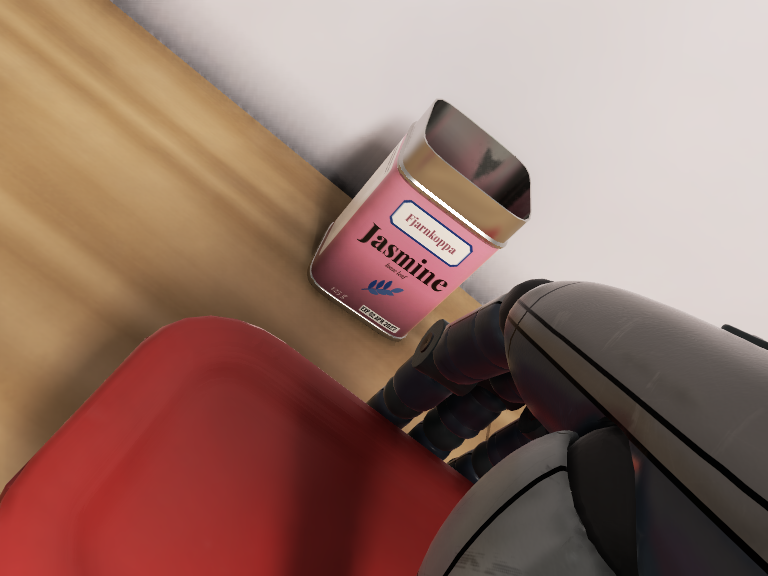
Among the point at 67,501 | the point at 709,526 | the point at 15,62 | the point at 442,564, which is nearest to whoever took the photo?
the point at 709,526

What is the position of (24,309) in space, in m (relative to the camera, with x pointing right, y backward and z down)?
(-0.146, -0.254, 0.009)

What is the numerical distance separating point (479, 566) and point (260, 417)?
0.320 ft

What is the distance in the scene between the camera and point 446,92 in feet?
1.38

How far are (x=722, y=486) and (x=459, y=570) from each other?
0.04 m

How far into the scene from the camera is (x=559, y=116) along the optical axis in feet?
1.34

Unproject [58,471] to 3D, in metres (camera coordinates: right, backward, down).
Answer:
(-0.065, -0.125, 0.037)

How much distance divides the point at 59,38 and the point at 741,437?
1.362ft

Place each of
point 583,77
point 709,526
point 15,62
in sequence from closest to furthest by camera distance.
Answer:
point 709,526, point 15,62, point 583,77

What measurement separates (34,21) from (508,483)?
40.3 centimetres

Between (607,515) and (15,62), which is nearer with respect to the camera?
(607,515)

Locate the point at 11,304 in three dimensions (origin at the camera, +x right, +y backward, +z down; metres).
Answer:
(-0.150, -0.252, 0.007)

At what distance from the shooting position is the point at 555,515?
76mm

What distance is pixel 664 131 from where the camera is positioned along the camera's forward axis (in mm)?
397

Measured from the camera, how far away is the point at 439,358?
162mm

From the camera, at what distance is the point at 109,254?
0.972 feet

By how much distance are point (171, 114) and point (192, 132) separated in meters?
0.02

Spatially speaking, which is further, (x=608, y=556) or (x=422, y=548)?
(x=422, y=548)

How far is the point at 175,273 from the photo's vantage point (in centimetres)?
31.3

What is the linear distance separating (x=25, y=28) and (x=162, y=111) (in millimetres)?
84

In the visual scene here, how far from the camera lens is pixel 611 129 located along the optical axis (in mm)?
405

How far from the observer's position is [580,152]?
418 mm

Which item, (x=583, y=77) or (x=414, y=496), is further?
(x=583, y=77)
